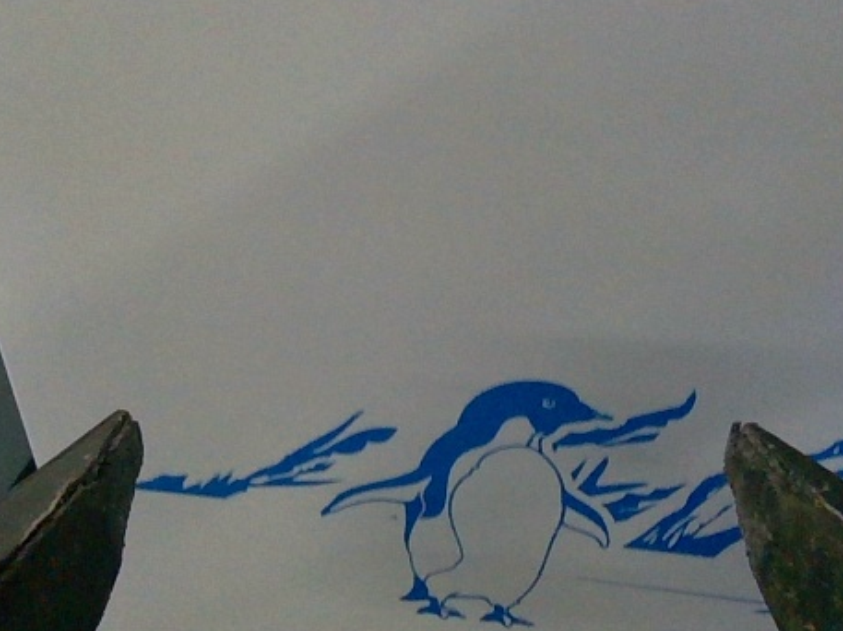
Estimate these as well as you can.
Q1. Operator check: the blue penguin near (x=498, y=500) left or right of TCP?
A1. Right.

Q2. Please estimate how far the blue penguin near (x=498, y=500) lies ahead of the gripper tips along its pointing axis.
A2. 11.2 centimeters.

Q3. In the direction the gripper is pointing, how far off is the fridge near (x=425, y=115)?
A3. 12.3 centimeters.

